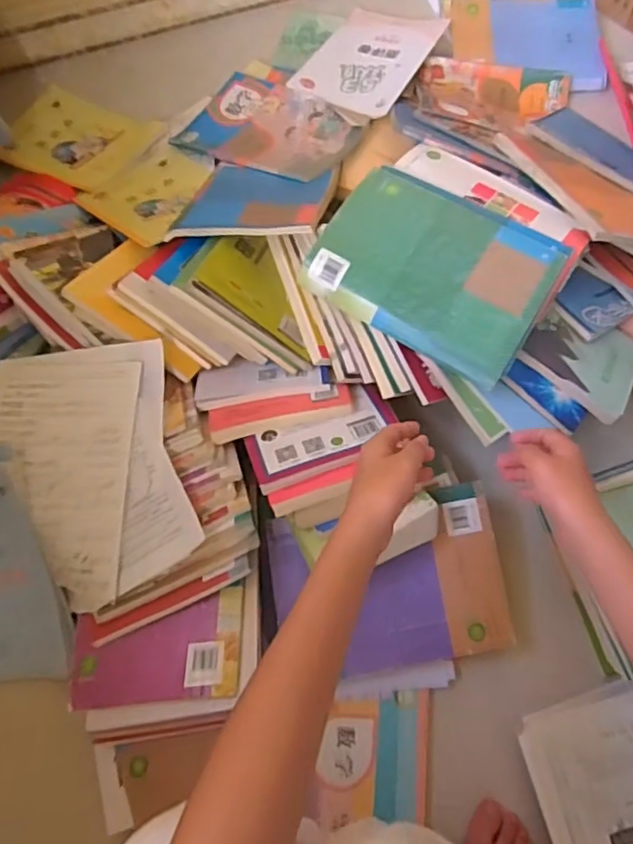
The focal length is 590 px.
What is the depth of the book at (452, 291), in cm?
67.4
